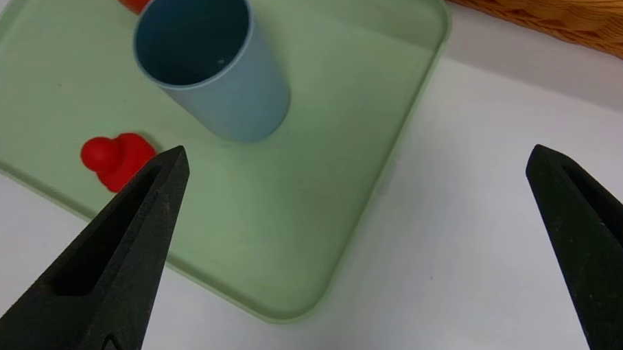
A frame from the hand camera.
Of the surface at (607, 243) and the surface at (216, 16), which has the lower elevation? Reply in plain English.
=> The one that's lower is the surface at (216, 16).
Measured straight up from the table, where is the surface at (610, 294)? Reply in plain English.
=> Measured up from the table, the surface at (610, 294) is at 218mm.
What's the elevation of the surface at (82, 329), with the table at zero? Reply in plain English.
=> Measured up from the table, the surface at (82, 329) is at 243mm.
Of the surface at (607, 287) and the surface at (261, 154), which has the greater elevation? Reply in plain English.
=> The one that's higher is the surface at (607, 287).
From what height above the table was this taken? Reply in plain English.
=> The camera is 306mm above the table.
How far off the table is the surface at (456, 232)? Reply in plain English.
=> The surface at (456, 232) is 0mm above the table.
